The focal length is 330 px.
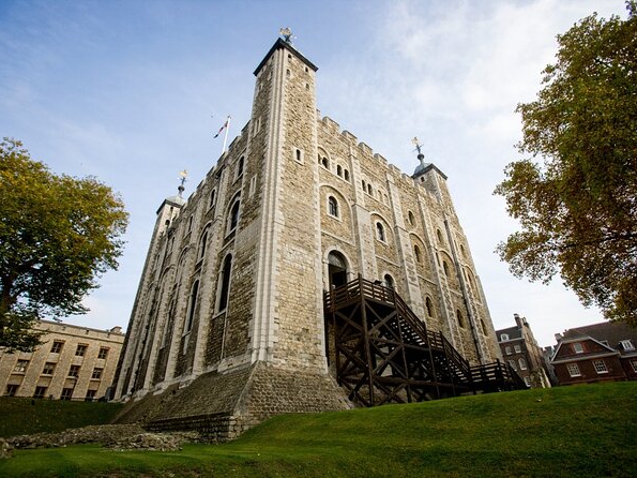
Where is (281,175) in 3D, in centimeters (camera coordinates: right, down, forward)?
(-177, -300, 1565)

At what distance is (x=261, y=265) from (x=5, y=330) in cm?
1354

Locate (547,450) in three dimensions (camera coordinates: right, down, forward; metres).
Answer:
(3.35, 3.09, 4.85)

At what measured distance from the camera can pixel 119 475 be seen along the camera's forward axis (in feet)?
15.5

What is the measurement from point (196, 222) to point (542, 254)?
66.6 feet

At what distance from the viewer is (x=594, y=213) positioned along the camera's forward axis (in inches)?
442

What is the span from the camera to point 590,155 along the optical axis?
8.90m

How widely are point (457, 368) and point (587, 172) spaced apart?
12898 mm

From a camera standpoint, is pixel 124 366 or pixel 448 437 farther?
pixel 124 366

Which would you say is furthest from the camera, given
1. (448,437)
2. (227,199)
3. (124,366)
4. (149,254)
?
(149,254)

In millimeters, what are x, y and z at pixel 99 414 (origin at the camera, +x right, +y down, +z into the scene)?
(-12998, 10359, 19690)

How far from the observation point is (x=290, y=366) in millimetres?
11799

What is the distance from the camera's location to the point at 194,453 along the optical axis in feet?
21.0

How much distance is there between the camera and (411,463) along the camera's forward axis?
221 inches

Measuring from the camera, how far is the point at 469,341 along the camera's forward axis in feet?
76.0

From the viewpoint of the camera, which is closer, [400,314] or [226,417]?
[226,417]

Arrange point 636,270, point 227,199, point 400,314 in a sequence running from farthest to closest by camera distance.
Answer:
point 227,199, point 400,314, point 636,270

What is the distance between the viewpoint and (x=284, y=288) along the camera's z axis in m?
13.1

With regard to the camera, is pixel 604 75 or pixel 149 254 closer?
pixel 604 75

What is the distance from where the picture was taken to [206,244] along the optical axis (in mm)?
20431

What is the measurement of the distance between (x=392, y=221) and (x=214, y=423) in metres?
16.7

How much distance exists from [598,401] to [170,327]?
20484 mm

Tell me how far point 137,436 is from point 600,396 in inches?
389
